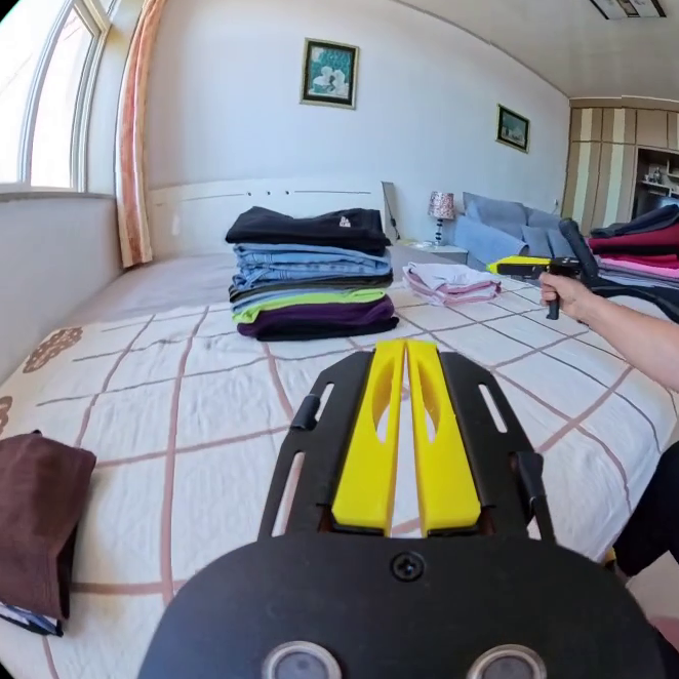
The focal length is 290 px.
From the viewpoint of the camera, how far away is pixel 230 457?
0.399 m

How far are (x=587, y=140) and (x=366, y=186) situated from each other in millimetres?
3772

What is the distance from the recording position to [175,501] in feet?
1.060

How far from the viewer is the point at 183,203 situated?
83.90 inches

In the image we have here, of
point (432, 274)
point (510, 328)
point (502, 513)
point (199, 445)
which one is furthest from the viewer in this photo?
point (432, 274)

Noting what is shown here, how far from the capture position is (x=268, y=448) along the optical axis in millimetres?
414

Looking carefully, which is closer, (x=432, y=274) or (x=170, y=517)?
(x=170, y=517)

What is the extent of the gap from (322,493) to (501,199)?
4.047m

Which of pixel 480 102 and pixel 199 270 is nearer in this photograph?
pixel 199 270

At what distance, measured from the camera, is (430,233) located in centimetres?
292.7

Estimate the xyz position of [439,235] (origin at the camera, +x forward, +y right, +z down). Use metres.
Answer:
(2.842, 1.041, -1.131)

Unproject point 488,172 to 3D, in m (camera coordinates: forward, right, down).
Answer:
(2.837, 1.726, -2.068)

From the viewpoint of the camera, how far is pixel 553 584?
1.27 inches

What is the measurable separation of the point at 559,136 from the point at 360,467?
5.280 m

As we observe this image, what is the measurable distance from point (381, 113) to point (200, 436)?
9.886 ft

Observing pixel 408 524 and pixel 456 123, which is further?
pixel 456 123

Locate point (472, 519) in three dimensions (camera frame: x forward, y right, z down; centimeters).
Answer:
(5.5, 3.0, 4.3)

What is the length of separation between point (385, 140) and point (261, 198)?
4.314ft

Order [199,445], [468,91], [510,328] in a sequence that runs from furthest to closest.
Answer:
[468,91] > [510,328] > [199,445]

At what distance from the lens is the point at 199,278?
1.493 meters

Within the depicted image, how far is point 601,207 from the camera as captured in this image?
9.276 feet

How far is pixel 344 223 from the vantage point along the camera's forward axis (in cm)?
70.8

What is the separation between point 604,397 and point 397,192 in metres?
2.763
